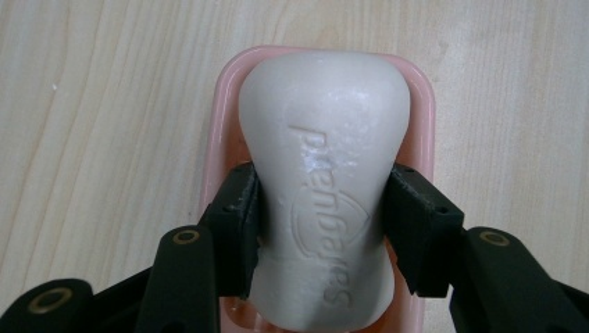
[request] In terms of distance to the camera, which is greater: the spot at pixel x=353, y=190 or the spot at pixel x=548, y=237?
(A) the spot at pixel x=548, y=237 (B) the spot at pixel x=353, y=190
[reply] (A) the spot at pixel x=548, y=237
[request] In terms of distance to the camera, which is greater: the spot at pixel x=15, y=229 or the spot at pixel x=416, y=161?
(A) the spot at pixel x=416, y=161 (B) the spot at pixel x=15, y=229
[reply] (B) the spot at pixel x=15, y=229
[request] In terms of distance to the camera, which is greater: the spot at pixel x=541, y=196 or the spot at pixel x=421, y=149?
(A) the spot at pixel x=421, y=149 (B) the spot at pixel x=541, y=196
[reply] (B) the spot at pixel x=541, y=196
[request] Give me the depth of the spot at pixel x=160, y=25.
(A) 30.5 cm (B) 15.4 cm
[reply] (B) 15.4 cm
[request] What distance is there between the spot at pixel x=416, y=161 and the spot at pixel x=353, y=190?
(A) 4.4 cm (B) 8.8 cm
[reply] (A) 4.4 cm
